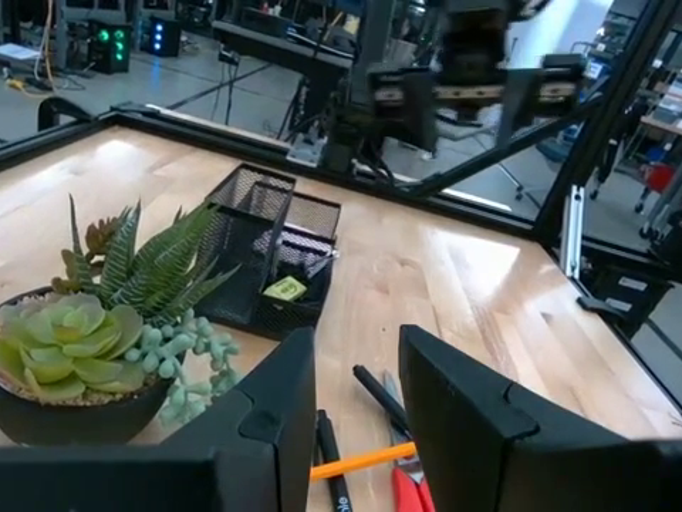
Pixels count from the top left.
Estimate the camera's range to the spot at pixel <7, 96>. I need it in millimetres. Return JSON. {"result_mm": 3092}
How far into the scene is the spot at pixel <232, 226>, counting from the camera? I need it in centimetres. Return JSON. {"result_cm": 33}
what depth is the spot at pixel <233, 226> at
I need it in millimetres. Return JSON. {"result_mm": 335}
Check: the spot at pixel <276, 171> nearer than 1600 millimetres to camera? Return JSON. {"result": true}
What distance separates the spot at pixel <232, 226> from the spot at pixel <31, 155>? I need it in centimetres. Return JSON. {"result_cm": 35}
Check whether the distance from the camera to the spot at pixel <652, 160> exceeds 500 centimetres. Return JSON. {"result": false}
